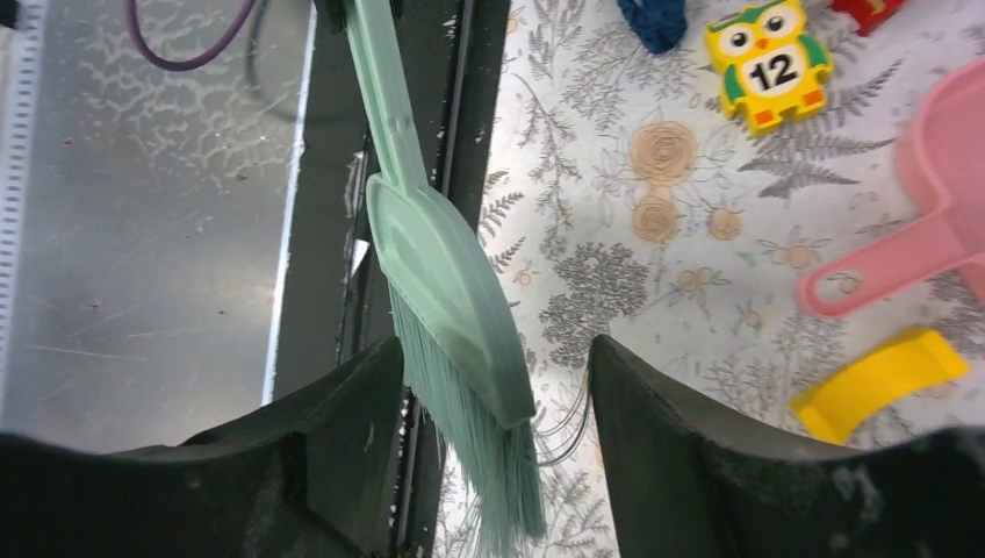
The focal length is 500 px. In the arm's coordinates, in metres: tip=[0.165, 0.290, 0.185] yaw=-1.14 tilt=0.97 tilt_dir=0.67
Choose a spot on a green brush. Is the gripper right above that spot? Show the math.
Green brush: at (462, 330)
Going straight down, the gripper lands at: (494, 346)
Error right in the image ≈ -0.001 m
Error up in the image ≈ 0.005 m
Image right, in the arm's axes = (cos(yaw), sin(yaw)) = (cos(-1.14), sin(-1.14)) = (0.418, -0.909)
Image up, in the arm's axes = (-sin(yaw), cos(yaw)) = (0.909, 0.418)
Move = error right · image right + error up · image up = -0.001 · (0.418, -0.909) + 0.005 · (0.909, 0.418) = (0.004, 0.003) m
Target = tip + move = (0.165, 0.290) + (0.004, 0.003) = (0.169, 0.293) m
Length of the move = √(0.004² + 0.003²) = 0.005 m
Lined up (within 0.02 m)? 0.005 < 0.02, so yes
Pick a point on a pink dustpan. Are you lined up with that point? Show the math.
Pink dustpan: at (939, 244)
Going straight down, the gripper lands at: (494, 346)
Error right in the image ≈ 0.169 m
Error up in the image ≈ 0.039 m
Image right, in the arm's axes = (cos(yaw), sin(yaw)) = (cos(-1.14), sin(-1.14)) = (0.418, -0.909)
Image up, in the arm's axes = (-sin(yaw), cos(yaw)) = (0.909, 0.418)
Move = error right · image right + error up · image up = 0.169 · (0.418, -0.909) + 0.039 · (0.909, 0.418) = (0.106, -0.137) m
Target = tip + move = (0.165, 0.290) + (0.106, -0.137) = (0.271, 0.153) m
Length of the move = √(0.106² + (-0.137)²) = 0.173 m
Lined up (within 0.02 m)? 0.173 ≥ 0.02, so no
